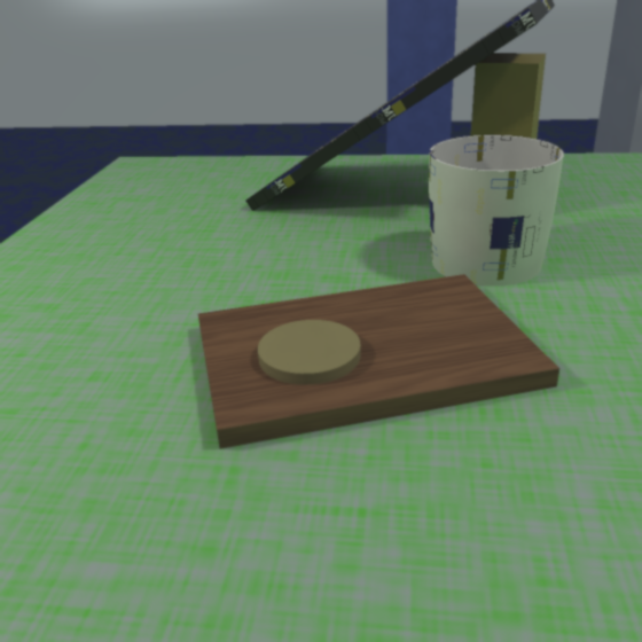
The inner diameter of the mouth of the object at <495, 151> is 7 cm.
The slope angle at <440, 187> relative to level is 88 deg.
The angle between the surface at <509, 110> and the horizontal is 90 deg.
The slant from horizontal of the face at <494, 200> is 89 deg.
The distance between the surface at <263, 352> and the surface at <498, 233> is 16 cm.
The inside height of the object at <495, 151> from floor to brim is 7 cm.
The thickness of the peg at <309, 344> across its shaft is 5 cm.
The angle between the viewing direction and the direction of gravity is 61 deg.
